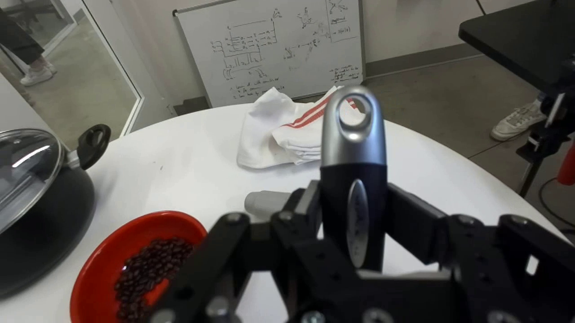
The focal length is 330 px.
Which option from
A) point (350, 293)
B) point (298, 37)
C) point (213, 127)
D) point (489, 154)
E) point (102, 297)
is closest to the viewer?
point (350, 293)

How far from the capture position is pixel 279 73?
197.8 cm

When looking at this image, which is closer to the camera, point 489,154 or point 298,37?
point 489,154

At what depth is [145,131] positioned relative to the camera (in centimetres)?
71.5

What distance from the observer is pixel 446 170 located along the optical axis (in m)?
0.468

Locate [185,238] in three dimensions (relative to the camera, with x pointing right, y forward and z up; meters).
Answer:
(-0.138, 0.449, -0.105)

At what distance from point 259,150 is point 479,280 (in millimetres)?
472

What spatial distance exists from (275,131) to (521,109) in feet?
4.774

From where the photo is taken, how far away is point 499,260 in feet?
0.303

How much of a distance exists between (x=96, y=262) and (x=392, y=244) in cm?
37.0

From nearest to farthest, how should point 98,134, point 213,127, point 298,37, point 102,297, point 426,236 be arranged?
point 426,236 → point 102,297 → point 98,134 → point 213,127 → point 298,37

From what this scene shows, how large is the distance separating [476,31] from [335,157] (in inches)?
18.37

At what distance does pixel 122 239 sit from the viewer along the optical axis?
0.437 metres

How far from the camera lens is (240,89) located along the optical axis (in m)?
2.034

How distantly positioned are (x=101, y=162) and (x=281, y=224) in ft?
2.170

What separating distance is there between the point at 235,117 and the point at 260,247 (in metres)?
0.574

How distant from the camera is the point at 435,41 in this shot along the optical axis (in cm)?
195.7

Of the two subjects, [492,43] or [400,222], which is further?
[492,43]

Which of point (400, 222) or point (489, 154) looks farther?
point (489, 154)

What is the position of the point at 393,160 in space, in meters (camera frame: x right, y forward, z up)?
(0.162, 0.501, 0.001)

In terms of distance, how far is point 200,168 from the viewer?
58.8 cm

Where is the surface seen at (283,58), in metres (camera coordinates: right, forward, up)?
(-0.019, 1.921, 0.598)

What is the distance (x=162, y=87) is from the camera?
2003 millimetres
